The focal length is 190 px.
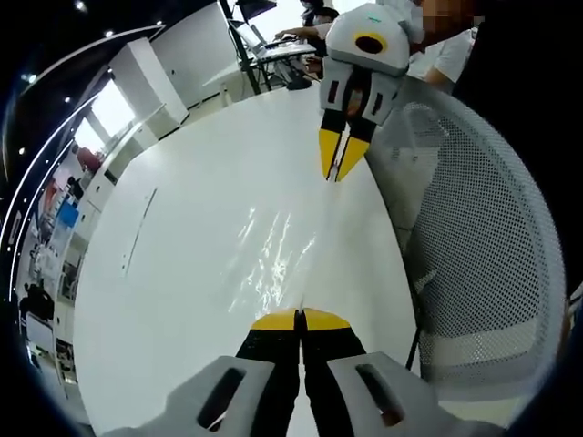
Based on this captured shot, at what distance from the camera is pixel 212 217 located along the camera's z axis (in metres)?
0.351

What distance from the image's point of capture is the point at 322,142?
17.3cm

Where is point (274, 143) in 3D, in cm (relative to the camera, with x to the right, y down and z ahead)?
(-5.2, -18.1, 43.3)

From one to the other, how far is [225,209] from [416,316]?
0.359 metres

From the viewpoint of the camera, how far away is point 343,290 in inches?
8.76

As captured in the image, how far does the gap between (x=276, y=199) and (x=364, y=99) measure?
220 millimetres

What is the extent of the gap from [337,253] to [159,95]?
4.634m

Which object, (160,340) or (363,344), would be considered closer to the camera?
(363,344)

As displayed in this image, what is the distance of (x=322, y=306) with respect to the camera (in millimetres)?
219

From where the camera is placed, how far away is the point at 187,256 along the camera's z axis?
0.315 m

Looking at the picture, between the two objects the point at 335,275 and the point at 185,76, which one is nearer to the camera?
the point at 335,275

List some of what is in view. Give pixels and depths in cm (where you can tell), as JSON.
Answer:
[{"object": "white mesh-backed chair", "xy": [483, 246]}, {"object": "bench", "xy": [182, 273], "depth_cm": 29.7}]

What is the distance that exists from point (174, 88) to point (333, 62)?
17.678 ft

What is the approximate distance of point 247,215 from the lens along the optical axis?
329 mm

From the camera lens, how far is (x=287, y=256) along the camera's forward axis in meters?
0.268

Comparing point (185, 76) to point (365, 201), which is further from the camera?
point (185, 76)

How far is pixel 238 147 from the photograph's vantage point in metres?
0.469

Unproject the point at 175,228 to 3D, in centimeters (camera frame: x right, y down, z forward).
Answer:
(-26.6, 2.1, 36.5)
